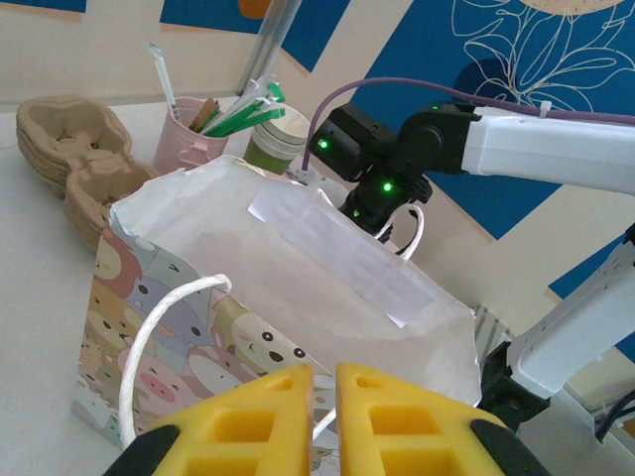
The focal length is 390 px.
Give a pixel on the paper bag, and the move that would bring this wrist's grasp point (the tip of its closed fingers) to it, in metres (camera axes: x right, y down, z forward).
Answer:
(180, 328), offset (-0.075, 0.014, 0.113)

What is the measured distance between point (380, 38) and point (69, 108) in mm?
561

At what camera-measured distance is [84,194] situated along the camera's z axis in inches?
16.16

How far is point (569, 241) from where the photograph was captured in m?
0.69

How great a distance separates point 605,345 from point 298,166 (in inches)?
23.87

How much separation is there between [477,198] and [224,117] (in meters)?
0.50

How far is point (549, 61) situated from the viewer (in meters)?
0.63

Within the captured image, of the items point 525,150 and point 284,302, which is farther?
point 525,150

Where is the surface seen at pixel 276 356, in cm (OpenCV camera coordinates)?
(-2.0, 5.7, 18.7)

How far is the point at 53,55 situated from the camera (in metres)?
0.57

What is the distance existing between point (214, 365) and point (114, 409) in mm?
155

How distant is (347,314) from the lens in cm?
31.2

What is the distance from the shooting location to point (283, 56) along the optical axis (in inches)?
34.56

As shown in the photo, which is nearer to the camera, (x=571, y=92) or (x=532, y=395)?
(x=532, y=395)

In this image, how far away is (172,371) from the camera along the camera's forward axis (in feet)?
0.76

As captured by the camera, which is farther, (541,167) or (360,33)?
(360,33)

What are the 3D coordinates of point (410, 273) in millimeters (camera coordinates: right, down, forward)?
(66, 26, 280)

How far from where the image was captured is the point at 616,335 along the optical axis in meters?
0.39

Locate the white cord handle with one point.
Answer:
(140, 342)
